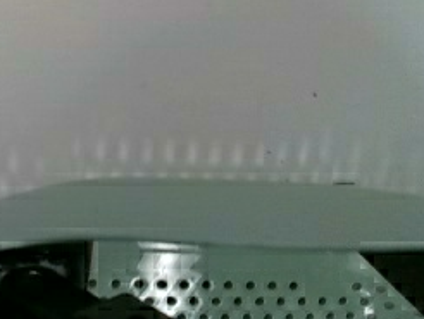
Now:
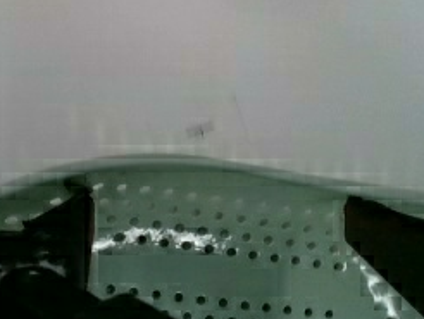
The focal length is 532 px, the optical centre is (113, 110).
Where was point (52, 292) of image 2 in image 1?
on the gripper
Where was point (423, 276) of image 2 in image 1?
on the gripper
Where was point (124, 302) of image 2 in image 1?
on the gripper
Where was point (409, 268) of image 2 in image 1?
on the gripper
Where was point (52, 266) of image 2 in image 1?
on the gripper
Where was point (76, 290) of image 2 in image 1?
on the gripper
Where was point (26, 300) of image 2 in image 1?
on the gripper
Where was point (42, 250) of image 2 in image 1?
on the gripper
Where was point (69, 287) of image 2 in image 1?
on the gripper
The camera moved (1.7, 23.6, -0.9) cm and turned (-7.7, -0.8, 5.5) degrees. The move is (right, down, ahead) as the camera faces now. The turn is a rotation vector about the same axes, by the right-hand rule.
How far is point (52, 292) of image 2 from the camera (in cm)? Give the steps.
Same point in image 1: it moves with the camera, so can't triangulate
Estimated depth ≈ 9.7 cm
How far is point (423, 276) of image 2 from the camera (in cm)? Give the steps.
Same point in image 1: it moves with the camera, so can't triangulate
Estimated depth ≈ 13.8 cm
